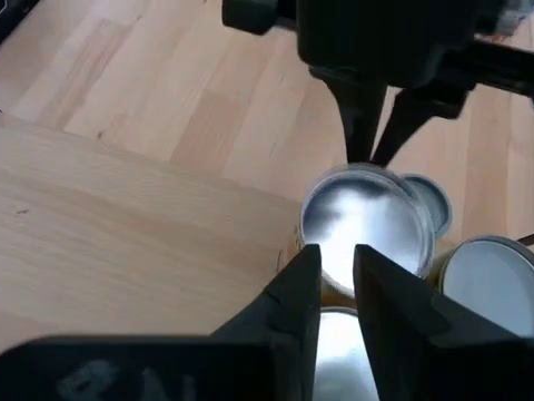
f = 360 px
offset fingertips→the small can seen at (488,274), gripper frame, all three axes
Looks like 8.4 centimeters to the right, 4.5 centimeters down and 6.2 centimeters forward.
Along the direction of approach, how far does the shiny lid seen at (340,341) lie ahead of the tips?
2.5 centimeters forward.
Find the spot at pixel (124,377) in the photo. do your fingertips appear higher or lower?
The fingertips are higher in the photo.
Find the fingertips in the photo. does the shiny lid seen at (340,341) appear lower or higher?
In the photo, the shiny lid seen at (340,341) appears lower than the fingertips.
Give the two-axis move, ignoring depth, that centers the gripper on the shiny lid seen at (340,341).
Slide 0.5 centimeters to the right and 5.4 centimeters down.
